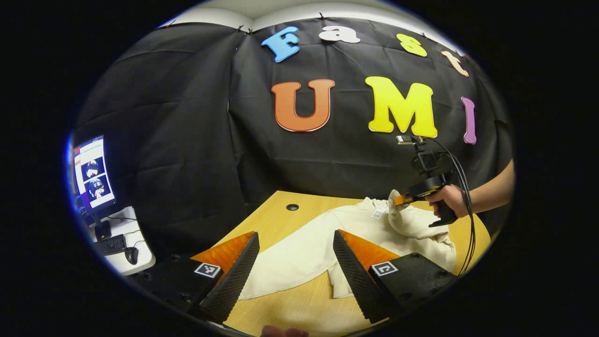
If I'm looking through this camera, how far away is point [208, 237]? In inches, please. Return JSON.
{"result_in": 27.2}
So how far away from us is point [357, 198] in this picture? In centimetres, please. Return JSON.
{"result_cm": 65.5}
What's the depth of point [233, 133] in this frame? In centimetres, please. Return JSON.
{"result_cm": 72.9}
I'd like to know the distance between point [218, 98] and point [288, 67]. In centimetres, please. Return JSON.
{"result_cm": 41.2}
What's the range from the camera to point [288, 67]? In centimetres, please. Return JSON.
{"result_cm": 58.5}
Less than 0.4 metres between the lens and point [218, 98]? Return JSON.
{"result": false}
